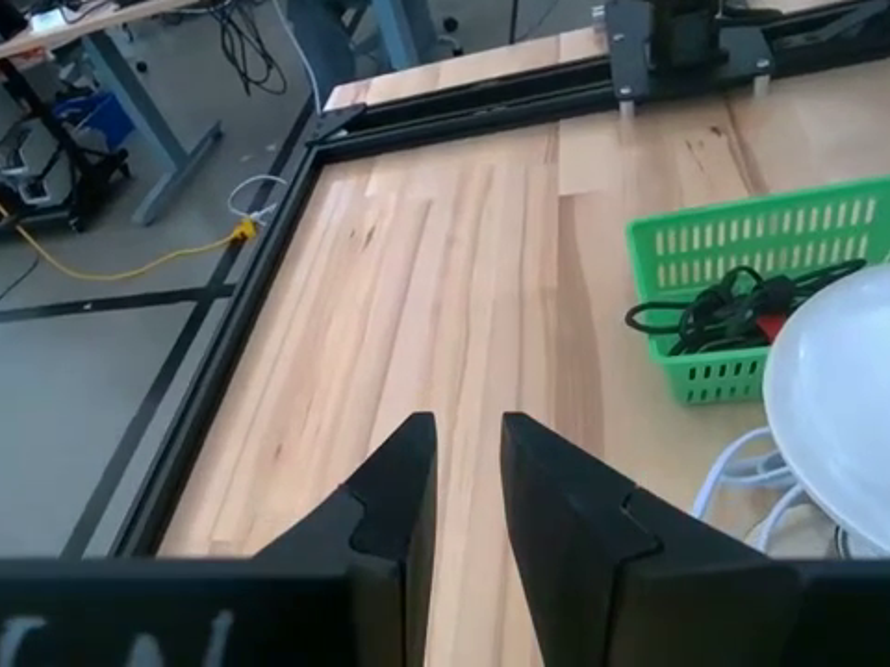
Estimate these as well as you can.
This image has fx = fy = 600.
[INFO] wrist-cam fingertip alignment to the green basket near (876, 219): 250 mm to the right; 4 mm up
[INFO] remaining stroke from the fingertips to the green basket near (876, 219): 245 mm
